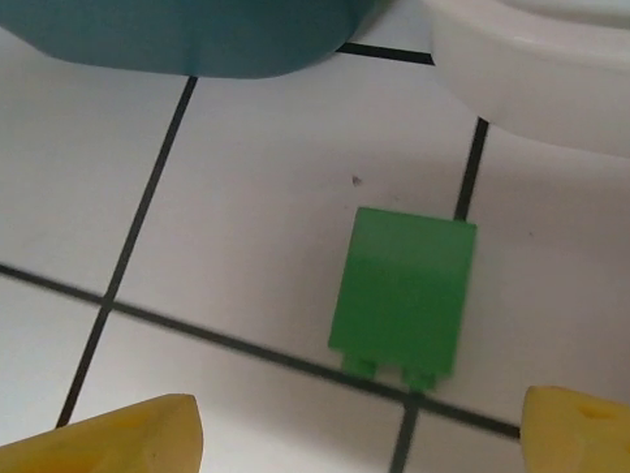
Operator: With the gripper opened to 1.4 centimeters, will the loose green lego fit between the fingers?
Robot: no
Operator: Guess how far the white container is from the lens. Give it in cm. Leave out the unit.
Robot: 8.5
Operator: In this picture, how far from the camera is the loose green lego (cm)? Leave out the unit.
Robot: 12.8
